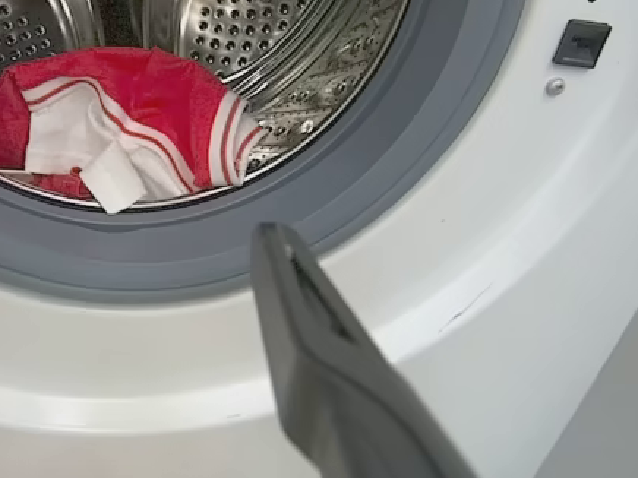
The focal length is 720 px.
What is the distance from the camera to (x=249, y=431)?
0.409 meters

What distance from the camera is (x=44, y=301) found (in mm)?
342

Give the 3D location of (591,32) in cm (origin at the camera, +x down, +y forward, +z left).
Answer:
(-9.1, 33.9, -11.7)

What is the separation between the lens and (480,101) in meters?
0.346

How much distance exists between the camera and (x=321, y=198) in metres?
0.359

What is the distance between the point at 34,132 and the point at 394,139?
20.5 cm

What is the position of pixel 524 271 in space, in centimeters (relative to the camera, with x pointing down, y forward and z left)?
(1.4, 39.5, -9.7)

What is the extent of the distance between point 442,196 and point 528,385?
0.137 metres

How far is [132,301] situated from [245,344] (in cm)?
6.7

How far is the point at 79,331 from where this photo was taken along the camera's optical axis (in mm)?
357

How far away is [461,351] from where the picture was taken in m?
0.418

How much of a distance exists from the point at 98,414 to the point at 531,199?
24.3 centimetres

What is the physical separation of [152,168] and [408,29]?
16.6 cm

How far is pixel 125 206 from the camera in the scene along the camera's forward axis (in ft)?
1.306

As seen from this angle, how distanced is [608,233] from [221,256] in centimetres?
18.8

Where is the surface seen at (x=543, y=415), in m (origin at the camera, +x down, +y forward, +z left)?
(0.098, 0.472, -0.122)

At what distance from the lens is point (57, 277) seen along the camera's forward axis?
0.332 m

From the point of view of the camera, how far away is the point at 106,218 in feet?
1.227
